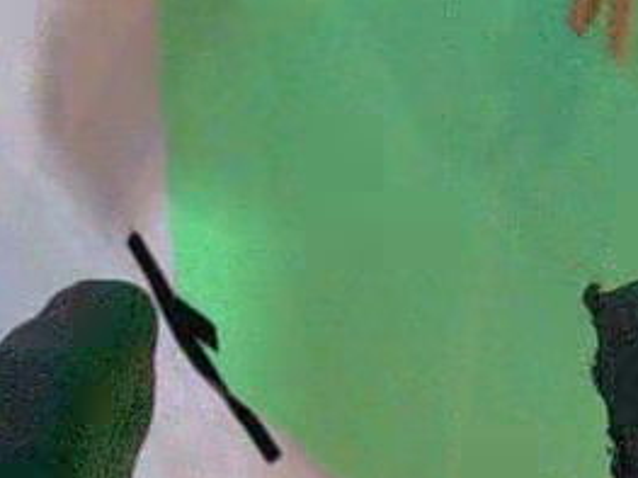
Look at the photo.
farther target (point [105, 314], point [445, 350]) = Point [445, 350].
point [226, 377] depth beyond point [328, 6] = 14.2 centimeters.
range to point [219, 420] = 44.2 centimeters.
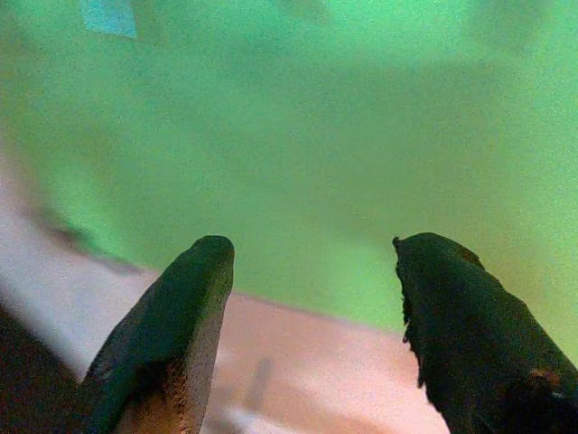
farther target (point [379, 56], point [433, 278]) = Point [379, 56].
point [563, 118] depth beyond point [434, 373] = 5.9 centimeters.
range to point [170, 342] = 6.1 centimeters.
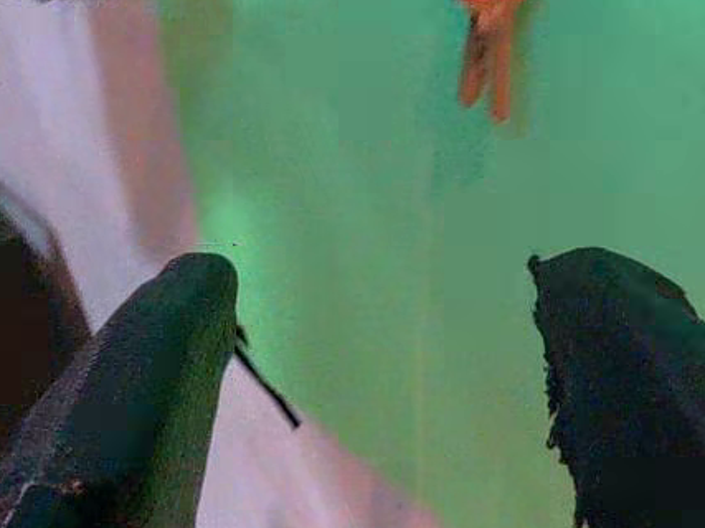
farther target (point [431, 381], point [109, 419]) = Point [431, 381].
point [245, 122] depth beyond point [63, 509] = 21.5 centimeters.
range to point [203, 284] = 9.1 centimeters.
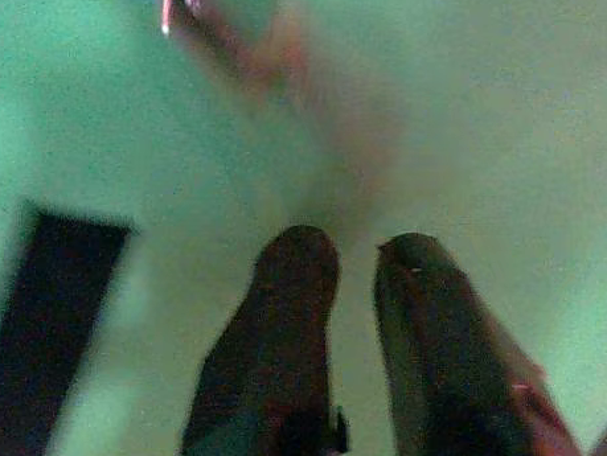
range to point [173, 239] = 9.7 centimeters.
